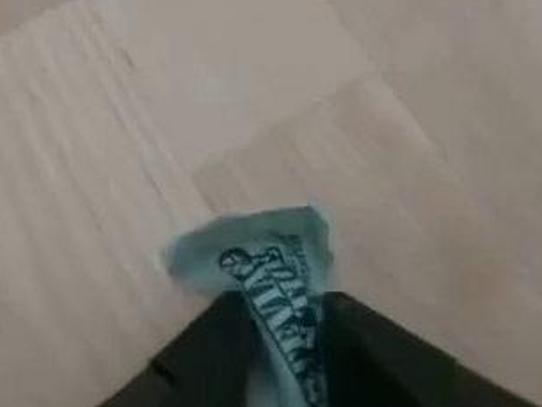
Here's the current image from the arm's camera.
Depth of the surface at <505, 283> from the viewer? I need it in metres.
0.110 m

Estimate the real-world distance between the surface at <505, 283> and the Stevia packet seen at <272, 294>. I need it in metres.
0.043 m

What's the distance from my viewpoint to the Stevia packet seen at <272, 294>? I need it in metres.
0.104 m

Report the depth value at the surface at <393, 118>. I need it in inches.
4.5 in

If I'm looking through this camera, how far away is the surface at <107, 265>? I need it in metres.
0.101 m

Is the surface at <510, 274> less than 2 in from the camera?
no

